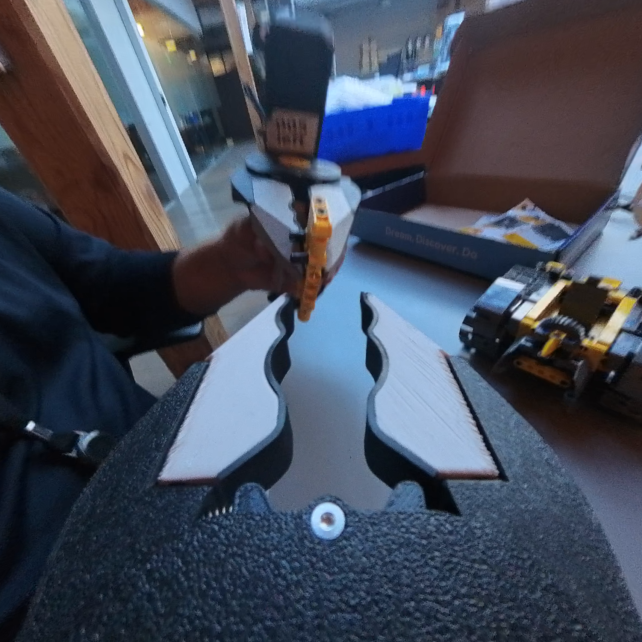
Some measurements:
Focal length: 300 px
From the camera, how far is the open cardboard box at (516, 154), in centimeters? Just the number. 51.1
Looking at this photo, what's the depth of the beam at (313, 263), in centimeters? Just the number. 14.2
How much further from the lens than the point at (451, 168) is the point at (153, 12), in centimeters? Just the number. 409.8
